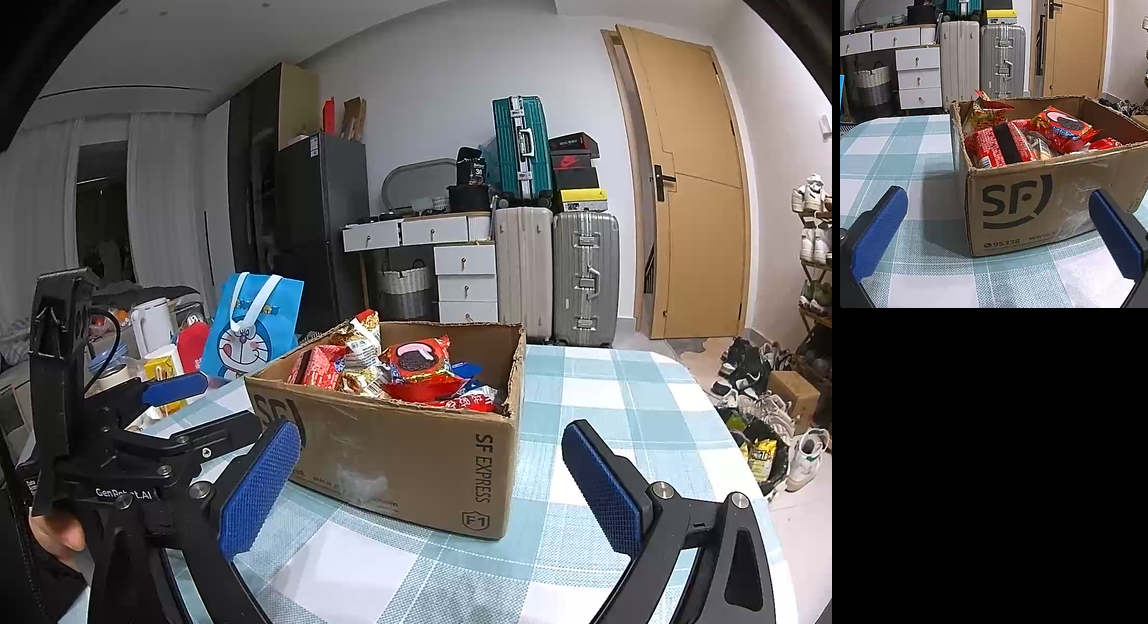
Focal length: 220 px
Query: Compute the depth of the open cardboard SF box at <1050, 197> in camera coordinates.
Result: about 17.8 cm
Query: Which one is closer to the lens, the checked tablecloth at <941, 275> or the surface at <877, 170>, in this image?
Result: the checked tablecloth at <941, 275>
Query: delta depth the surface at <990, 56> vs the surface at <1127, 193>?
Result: about 141.2 cm
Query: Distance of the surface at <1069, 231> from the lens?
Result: about 21.3 cm
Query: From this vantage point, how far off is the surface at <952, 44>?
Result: about 153.9 cm
